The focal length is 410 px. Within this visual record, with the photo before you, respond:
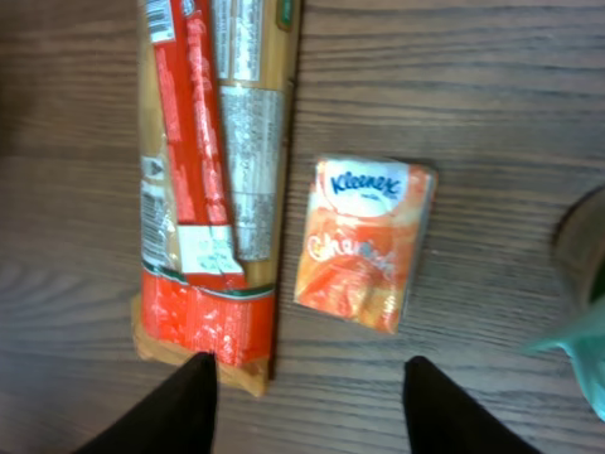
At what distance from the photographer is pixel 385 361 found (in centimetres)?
21.5

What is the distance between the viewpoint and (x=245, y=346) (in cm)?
21.6

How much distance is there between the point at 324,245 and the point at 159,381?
0.177m

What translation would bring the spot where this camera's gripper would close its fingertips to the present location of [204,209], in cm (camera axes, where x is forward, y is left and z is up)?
(9.8, 4.8, 4.2)

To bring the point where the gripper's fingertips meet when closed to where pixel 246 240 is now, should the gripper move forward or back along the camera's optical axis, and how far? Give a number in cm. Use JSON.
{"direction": "forward", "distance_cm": 10.5}

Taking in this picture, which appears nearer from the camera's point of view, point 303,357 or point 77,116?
point 303,357

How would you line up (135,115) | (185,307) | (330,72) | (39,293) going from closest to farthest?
(330,72)
(185,307)
(135,115)
(39,293)

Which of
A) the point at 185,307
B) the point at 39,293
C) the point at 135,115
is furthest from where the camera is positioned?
the point at 39,293

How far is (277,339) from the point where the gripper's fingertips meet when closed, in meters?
0.148

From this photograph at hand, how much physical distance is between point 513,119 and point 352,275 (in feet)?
0.317

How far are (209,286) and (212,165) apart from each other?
0.061 meters

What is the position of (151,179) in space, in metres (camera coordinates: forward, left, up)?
(0.217, 0.079, 0.025)

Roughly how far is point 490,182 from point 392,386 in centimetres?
11.7

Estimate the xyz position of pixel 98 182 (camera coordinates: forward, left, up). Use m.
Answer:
(0.271, 0.133, 0.029)

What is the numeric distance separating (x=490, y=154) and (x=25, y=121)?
0.981 ft

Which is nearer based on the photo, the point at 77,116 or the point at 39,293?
the point at 77,116

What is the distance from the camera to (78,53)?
257 millimetres

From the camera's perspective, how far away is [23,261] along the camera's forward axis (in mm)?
317

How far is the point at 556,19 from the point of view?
0.520 feet

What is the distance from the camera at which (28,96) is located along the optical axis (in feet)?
0.924

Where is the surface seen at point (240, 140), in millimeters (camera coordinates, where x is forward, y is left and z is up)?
(190, 29, 40)

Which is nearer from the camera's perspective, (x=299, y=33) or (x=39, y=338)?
(x=299, y=33)

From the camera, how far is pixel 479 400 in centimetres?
19.9

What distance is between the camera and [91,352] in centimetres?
30.8

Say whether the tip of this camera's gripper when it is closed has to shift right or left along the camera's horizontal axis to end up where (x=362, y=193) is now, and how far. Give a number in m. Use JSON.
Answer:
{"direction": "right", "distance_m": 0.023}

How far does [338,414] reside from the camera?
0.762 ft

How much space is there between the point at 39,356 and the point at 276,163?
0.906 feet
